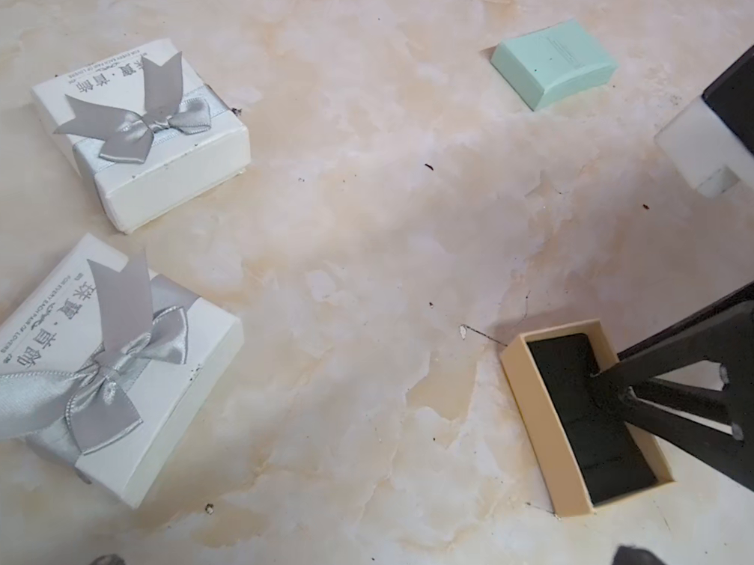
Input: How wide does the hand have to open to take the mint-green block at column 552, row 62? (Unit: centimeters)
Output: About 5.1 centimeters, judging by the image.
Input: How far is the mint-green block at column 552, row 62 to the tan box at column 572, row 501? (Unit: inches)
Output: Somewhere around 10.8 inches.
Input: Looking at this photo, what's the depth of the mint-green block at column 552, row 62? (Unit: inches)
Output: Maybe 13.9 inches.
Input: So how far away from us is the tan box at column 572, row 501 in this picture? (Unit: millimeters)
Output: Around 225 millimeters.
